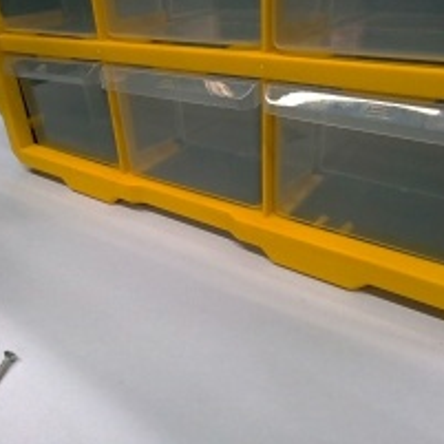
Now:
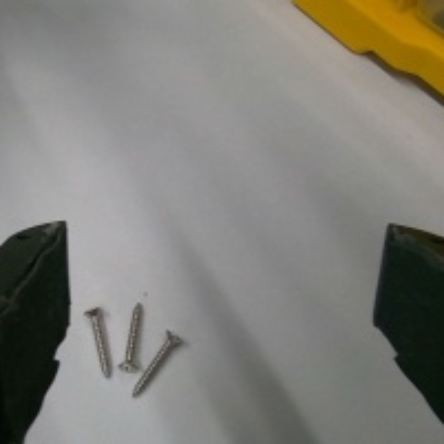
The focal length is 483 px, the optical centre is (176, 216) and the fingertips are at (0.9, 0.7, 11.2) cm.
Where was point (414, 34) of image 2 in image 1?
[133, 181]
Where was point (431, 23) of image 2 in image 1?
[142, 175]
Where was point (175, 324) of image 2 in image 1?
[11, 351]
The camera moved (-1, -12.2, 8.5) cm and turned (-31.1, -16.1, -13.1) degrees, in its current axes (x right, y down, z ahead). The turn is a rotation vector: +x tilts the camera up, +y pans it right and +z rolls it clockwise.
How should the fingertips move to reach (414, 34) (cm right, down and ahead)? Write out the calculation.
Match in image 1: (133, 181)
Lens distortion: small
Without the rotation = (133, 181) rotated by (31.1, 16.1, 13.1) degrees = (326, -123)
Shift in y = -123 - 34 = -157 px
Pixels from centre = -123 - 216 = -339 px
Depth = (focal length · move down - pixels from centre · move ahead) / shift = (483 · (-12.2) - (-339) · 8.5) / (-157) = (-5892.6 - (-2881.5)) / (-157) = -3011.1 / (-157) = 19.2 cm
Right of the camera = (x - centre x) · depth / focal length = (414 - 176) · 19.2 / 483 = 9.5 cm
Down from the camera = (y - centre y) · depth / focal length = (34 - 216) · 19.2 / 483 = -7.2 cm
Offset = (right, down, depth) - fingertips = (9.5, -7.2, 19.2) - (0.9, 0.7, 11.2) = (8.6, -7.9, 8.0) cm
Would closing now pinch that exact spot? no
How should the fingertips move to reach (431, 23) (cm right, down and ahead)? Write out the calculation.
Match in image 1: (142, 175)
Lens distortion: small
Without the rotation = (142, 175) rotated by (31.1, 16.1, 13.1) degrees = (340, -130)
Shift in y = -130 - 23 = -153 px
Pixels from centre = -130 - 216 = -346 px
Depth = (focal length · move down - pixels from centre · move ahead) / shift = (483 · (-12.2) - (-346) · 8.5) / (-153) = (-5892.6 - (-2941)) / (-153) = -2951.6 / (-153) = 19.3 cm
Right of the camera = (x - centre x) · depth / focal length = (431 - 176) · 19.3 / 483 = 10.2 cm
Down from the camera = (y - centre y) · depth / focal length = (23 - 216) · 19.3 / 483 = -7.7 cm
Offset = (right, down, depth) - fingertips = (10.2, -7.7, 19.3) - (0.9, 0.7, 11.2) = (9.3, -8.4, 8.1) cm
Would closing now pinch that exact spot? no
